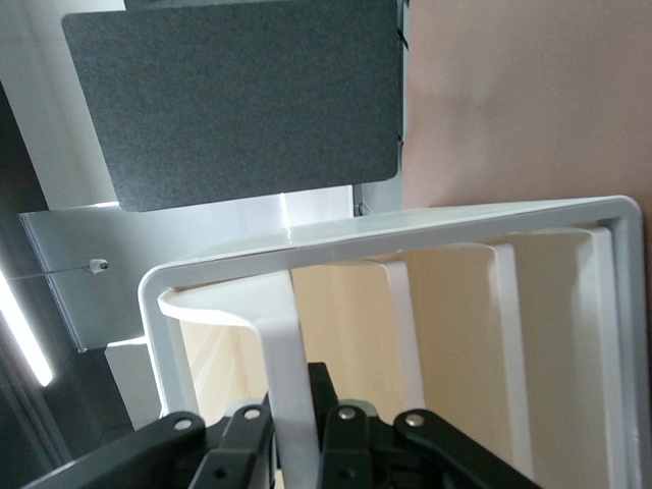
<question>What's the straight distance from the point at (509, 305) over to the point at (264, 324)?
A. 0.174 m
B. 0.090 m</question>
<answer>A. 0.174 m</answer>
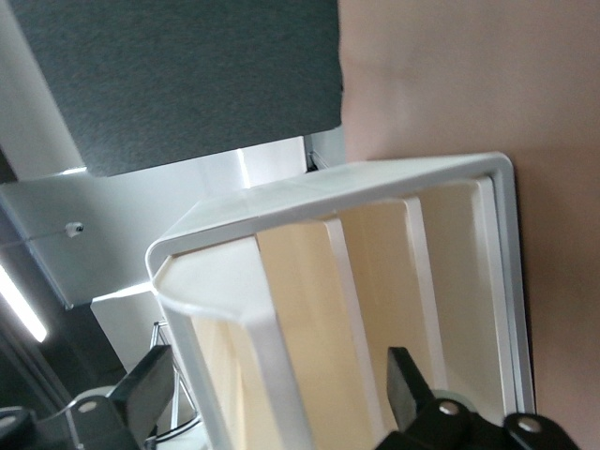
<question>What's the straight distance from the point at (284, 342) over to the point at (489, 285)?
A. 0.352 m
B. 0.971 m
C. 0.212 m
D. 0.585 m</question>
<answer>C. 0.212 m</answer>
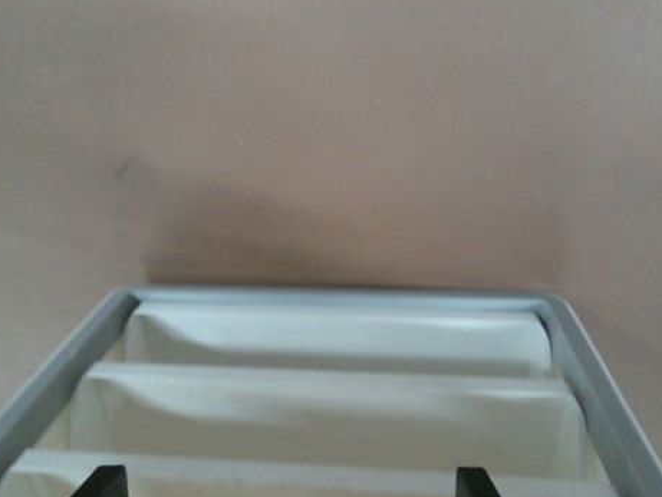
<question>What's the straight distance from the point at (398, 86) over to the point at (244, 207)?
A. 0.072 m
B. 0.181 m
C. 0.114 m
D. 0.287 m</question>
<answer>C. 0.114 m</answer>
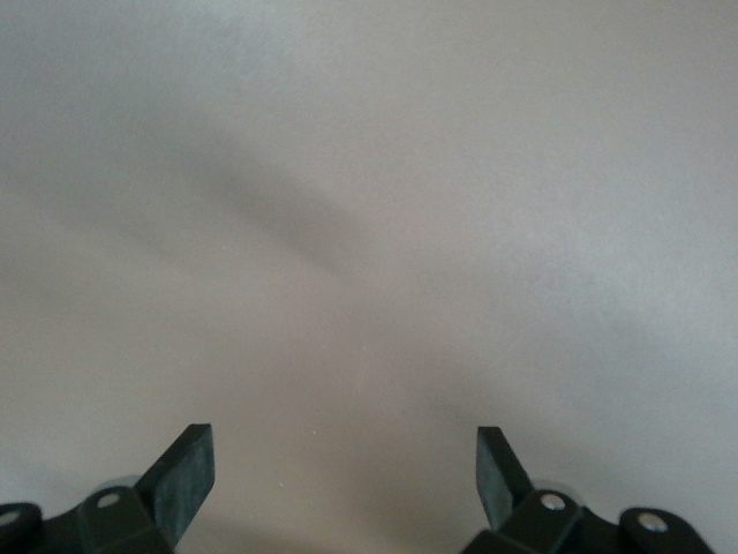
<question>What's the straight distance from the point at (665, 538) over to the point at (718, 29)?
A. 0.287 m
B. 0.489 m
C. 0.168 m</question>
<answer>A. 0.287 m</answer>
